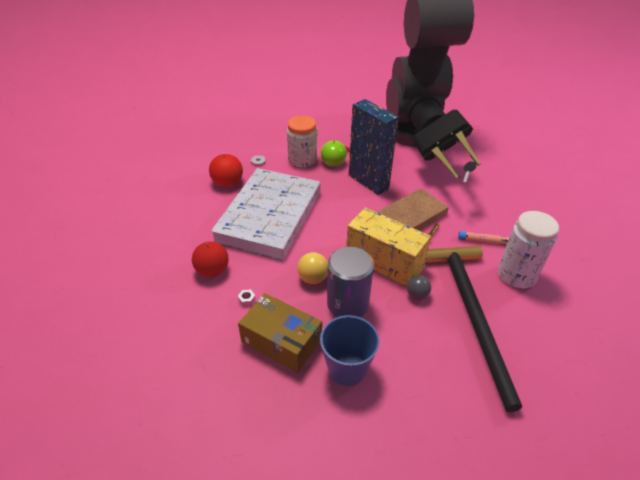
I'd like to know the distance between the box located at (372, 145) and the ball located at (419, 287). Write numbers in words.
three hundred thirty-four millimetres
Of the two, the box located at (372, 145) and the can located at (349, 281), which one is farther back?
the box
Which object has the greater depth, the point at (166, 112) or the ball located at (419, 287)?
the point at (166, 112)
